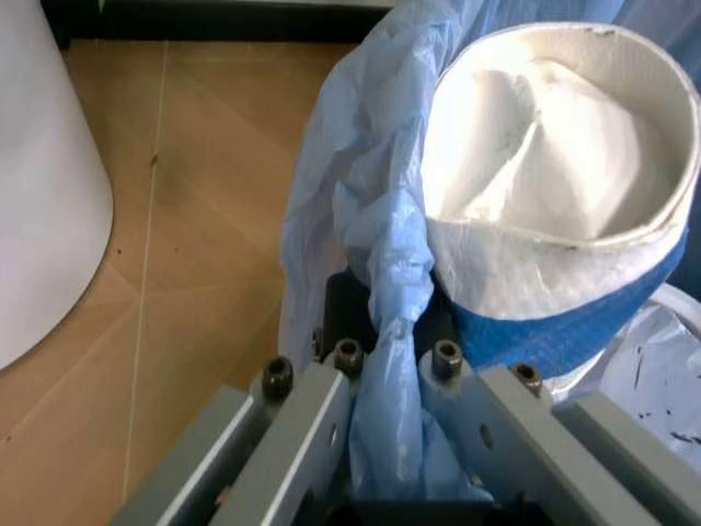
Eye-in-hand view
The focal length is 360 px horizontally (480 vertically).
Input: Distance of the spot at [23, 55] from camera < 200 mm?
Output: No
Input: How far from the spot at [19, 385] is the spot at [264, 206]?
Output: Just about 341 mm.
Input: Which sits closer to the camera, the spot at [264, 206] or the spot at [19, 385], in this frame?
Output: Closer: the spot at [19, 385]
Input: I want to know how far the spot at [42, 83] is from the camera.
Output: Close to 354 mm.
